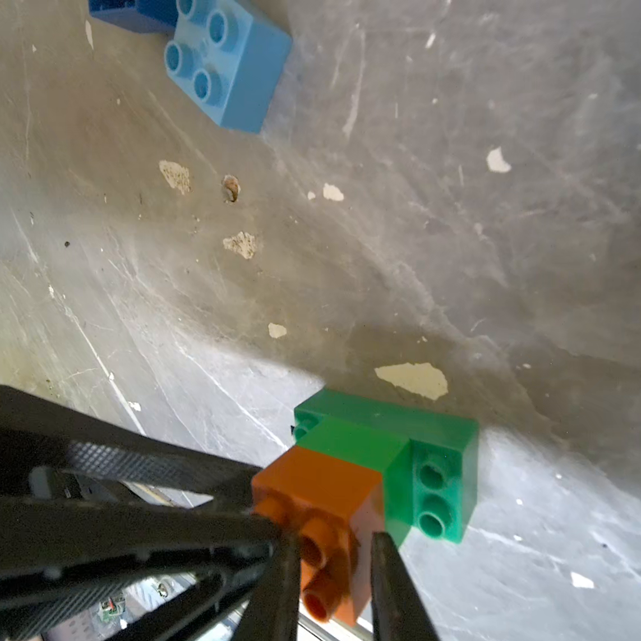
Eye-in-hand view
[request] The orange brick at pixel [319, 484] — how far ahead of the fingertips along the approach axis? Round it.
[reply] About 1 cm.
